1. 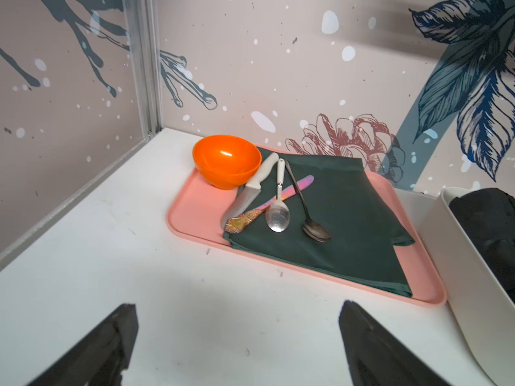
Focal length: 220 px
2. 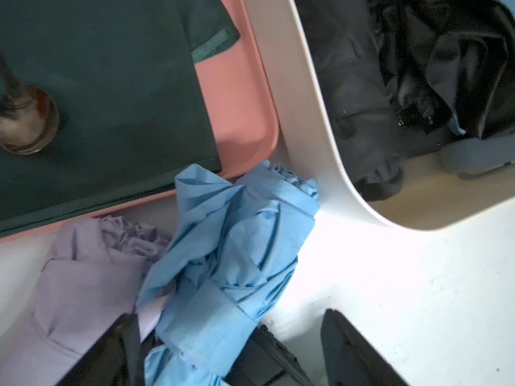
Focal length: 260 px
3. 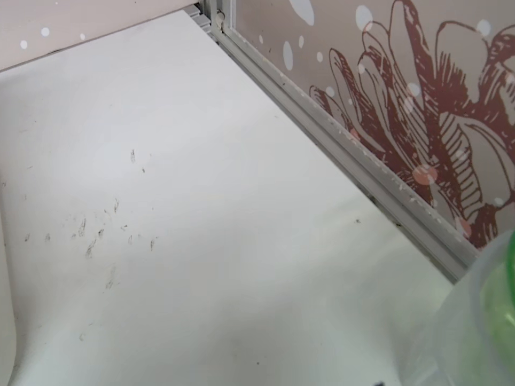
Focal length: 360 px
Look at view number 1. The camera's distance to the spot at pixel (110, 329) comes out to 7.3 cm.
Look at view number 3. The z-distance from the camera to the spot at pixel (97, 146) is 29.5 cm.
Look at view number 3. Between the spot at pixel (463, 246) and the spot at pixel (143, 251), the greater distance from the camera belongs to the spot at pixel (463, 246).
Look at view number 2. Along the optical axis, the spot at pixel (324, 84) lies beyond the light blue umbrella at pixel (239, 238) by 2.3 cm.
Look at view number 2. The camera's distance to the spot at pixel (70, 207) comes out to 16.1 cm.
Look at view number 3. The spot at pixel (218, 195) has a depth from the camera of 27.3 cm.
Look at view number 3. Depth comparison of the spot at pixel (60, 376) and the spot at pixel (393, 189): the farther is the spot at pixel (393, 189).
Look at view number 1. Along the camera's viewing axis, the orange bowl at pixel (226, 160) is 37.6 cm out.
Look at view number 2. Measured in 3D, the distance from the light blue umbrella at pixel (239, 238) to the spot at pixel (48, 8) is 20.0 cm.
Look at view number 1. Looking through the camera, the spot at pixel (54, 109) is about 29.2 cm away.
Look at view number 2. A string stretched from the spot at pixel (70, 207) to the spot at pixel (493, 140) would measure 31.1 cm.
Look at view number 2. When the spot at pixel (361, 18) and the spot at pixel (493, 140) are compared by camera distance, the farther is the spot at pixel (493, 140).
